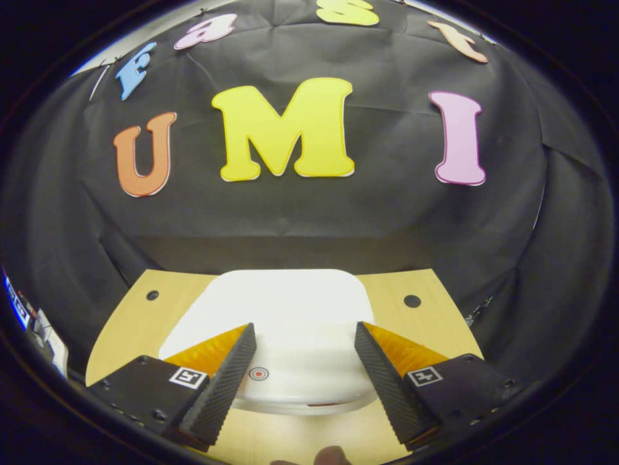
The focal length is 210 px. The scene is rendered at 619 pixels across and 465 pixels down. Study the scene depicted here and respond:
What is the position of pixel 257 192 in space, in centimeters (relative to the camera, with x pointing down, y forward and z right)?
(-12.0, 51.5, -13.5)

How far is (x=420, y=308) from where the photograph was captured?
0.502 meters

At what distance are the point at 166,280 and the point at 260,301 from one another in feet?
2.036

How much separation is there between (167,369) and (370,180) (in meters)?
0.525

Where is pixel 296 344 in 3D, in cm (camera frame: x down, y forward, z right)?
(11.2, 15.6, -1.1)

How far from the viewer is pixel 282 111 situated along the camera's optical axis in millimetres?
415

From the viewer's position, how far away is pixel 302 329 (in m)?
0.175

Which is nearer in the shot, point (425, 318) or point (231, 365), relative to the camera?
point (231, 365)

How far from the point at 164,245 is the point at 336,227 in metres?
0.599

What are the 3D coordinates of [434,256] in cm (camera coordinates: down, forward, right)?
(8.9, 60.0, 42.4)

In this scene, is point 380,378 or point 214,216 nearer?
point 380,378

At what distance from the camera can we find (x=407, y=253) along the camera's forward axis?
1.959 ft

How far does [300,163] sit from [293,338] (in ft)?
1.425

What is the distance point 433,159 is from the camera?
422 mm

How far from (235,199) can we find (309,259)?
29.4cm

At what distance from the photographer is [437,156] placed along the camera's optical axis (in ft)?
1.360

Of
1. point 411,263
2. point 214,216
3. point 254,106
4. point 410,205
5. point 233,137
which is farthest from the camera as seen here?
point 411,263

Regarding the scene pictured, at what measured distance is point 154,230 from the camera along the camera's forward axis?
0.570 meters

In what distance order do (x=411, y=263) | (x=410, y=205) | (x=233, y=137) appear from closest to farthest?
(x=233, y=137) → (x=410, y=205) → (x=411, y=263)

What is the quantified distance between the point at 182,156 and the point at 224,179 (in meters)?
0.165

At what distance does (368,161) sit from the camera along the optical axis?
1.512 feet

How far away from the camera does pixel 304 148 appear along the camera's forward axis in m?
0.458

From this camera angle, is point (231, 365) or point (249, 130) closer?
point (231, 365)
